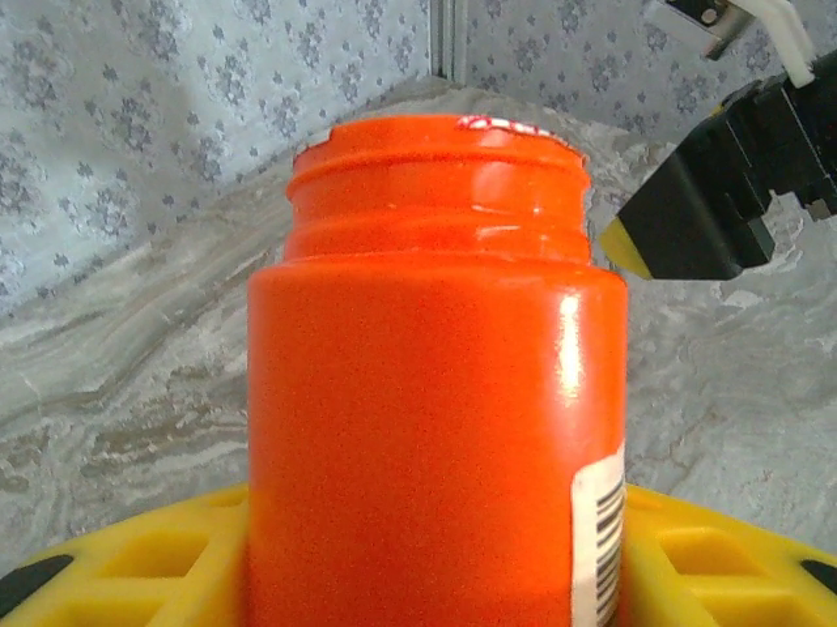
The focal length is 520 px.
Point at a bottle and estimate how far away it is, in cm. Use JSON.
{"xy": [440, 327], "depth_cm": 5.3}
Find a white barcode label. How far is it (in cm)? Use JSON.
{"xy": [597, 495], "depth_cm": 5.8}
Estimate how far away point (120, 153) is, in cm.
47.5
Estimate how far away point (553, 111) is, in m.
0.68
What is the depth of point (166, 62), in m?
0.47
